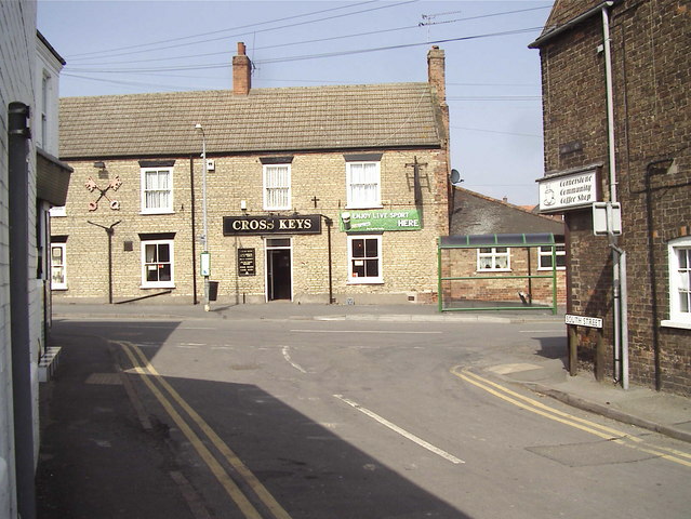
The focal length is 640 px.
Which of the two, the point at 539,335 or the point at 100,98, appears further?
the point at 100,98

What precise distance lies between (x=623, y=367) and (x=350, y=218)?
1799 cm

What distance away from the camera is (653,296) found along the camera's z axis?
9910 mm

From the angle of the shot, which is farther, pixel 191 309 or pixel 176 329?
pixel 191 309

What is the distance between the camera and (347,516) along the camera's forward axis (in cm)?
539

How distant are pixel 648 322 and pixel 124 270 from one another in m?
23.2

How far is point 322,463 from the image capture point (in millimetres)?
6863

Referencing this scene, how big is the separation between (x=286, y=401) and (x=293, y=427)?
1526 mm

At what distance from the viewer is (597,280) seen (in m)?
11.2

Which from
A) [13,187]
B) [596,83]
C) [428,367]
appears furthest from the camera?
[428,367]

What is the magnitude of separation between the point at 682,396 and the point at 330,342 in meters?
8.81

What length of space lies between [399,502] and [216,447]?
253 cm

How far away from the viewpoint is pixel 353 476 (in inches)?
254

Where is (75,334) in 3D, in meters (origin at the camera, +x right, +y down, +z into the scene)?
(-7.53, 2.09, 17.87)

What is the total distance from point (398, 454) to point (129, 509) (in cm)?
298

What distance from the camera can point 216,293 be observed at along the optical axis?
2762 centimetres

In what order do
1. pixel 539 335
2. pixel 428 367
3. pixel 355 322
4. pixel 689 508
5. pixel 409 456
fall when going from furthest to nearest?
pixel 355 322 > pixel 539 335 > pixel 428 367 > pixel 409 456 > pixel 689 508

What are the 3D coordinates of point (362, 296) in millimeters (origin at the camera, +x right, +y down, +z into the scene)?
(735, 1584, 27251)

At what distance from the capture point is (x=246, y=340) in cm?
1670

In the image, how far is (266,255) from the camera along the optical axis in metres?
27.8

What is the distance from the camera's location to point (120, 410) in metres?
9.13

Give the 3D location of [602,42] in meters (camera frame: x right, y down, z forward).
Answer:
(4.34, -3.66, 10.82)

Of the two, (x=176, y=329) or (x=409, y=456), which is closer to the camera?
(x=409, y=456)
